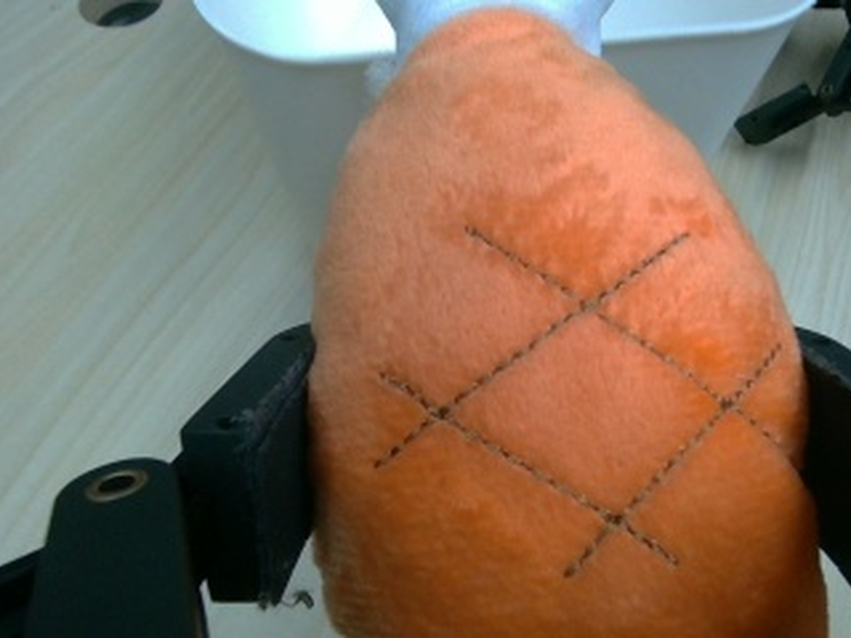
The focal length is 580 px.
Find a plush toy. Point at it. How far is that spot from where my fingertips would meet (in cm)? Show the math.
Where the fingertips would meet: at (544, 357), depth ≈ 11.4 cm
Plush toy: at (559, 392), depth ≈ 6.7 cm
Forward = object depth - fingertip depth = 6.7 - 11.4 = -4.7 cm
Right of the fingertips ≈ -0.2 cm
Down from the fingertips ≈ 0.1 cm
Straight-line distance = √(forward² + right² + down²) = √((-4.7)² + (-0.2)² + 0.1²) = 4.7 cm
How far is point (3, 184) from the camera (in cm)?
29.6
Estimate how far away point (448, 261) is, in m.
0.070
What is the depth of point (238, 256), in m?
0.286
